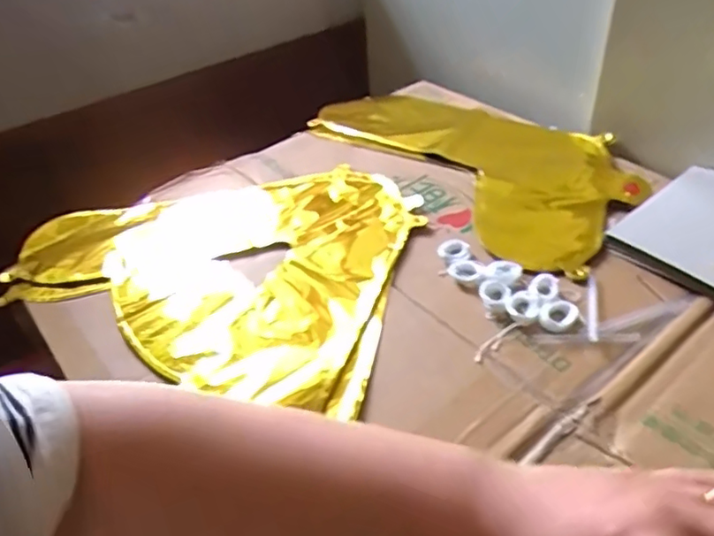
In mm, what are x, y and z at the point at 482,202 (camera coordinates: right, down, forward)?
(128, -67, 600)

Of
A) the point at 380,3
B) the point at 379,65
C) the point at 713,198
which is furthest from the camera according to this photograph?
the point at 379,65

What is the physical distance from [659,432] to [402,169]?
381 mm

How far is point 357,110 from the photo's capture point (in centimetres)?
78.8

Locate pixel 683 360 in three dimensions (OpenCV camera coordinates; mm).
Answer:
(238, 67, 429)

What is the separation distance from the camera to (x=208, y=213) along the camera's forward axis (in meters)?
0.59

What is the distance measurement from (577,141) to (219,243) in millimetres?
423

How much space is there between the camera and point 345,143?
28.01 inches

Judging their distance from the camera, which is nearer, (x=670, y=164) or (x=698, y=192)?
(x=698, y=192)

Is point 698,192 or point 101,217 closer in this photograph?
point 698,192

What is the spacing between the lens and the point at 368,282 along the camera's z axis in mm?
503

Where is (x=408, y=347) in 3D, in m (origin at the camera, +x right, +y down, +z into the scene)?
(0.040, 0.061, 0.457)

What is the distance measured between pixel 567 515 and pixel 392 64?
1060 millimetres

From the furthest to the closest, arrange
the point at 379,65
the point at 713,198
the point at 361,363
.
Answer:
the point at 379,65 > the point at 713,198 > the point at 361,363

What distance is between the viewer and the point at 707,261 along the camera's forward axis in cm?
49.7

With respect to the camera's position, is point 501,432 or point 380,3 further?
point 380,3

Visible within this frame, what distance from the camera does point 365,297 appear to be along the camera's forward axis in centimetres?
48.9

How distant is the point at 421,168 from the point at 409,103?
0.18 metres

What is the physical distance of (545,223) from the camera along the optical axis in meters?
0.56

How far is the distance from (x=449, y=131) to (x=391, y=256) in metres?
0.25

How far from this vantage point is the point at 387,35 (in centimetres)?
113.1

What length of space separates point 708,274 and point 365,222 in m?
0.30

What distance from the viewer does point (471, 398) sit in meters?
0.41
